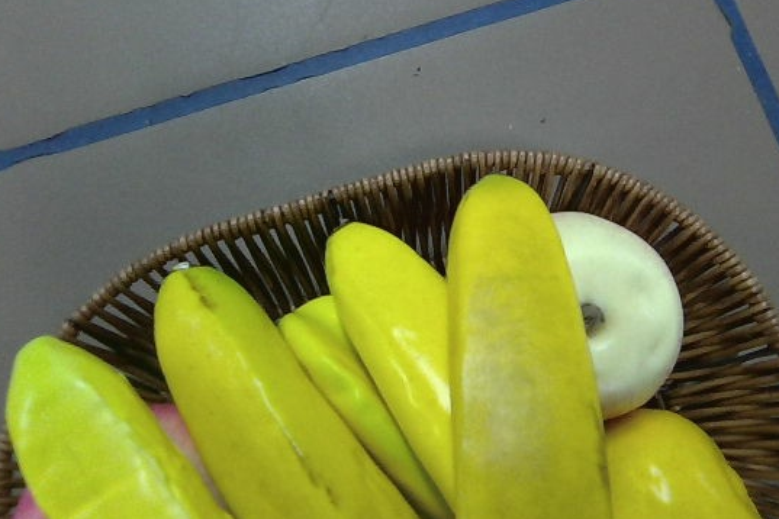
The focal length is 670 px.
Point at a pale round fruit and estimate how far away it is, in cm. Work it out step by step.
Position in the image: (627, 286)
Opposite edges: (607, 221), (652, 397)
Size in the image = √((652 − 607)² + (397 − 221)²) = 182 px
Actual size ≈ 6.3 cm
Distance = focal length × actual size / size in the image = 670 × 6.3 / 182 = 23.2 cm
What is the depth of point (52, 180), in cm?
30.8
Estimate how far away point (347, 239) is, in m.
0.235
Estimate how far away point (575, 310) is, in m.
0.190
